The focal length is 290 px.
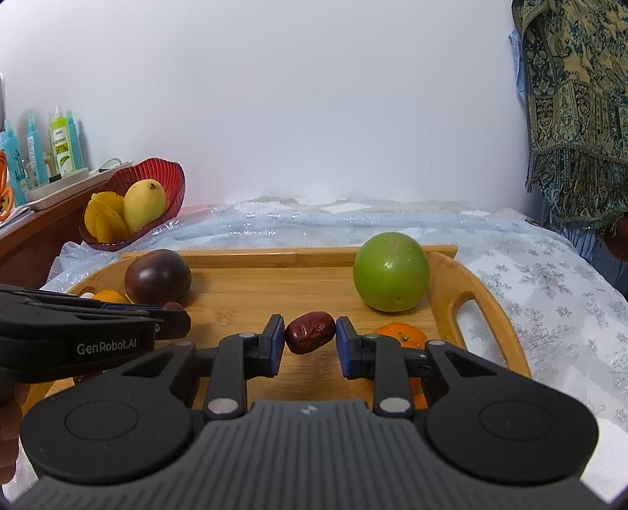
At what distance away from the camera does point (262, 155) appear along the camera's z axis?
59.8 centimetres

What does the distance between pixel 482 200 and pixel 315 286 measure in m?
0.511

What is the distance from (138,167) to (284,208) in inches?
12.60

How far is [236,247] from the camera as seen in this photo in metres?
0.364

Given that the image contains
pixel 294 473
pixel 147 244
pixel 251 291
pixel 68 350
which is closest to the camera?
pixel 294 473

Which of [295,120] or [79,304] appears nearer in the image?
[79,304]

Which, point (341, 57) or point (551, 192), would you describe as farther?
point (341, 57)

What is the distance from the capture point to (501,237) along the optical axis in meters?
0.350

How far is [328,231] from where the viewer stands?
0.388 metres

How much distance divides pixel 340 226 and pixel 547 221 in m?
0.460

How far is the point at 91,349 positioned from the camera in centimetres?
9.4

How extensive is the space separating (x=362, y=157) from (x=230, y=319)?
45.9 centimetres

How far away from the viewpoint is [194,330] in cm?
21.6

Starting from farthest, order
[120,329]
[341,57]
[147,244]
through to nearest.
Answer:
1. [341,57]
2. [147,244]
3. [120,329]

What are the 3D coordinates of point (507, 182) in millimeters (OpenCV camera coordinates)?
(436, -160, 544)

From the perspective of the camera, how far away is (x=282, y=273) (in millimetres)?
281

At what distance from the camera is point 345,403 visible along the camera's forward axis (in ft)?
0.193

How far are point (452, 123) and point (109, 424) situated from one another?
0.646 m

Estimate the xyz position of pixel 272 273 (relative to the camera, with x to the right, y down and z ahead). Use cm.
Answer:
(-4.0, 1.8, 28.3)

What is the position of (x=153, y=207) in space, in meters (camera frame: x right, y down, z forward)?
(-0.240, -0.070, 0.392)

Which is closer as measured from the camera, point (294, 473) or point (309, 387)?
point (294, 473)

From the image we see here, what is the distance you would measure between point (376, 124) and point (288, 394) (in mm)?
528

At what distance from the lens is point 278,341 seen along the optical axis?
0.375 ft
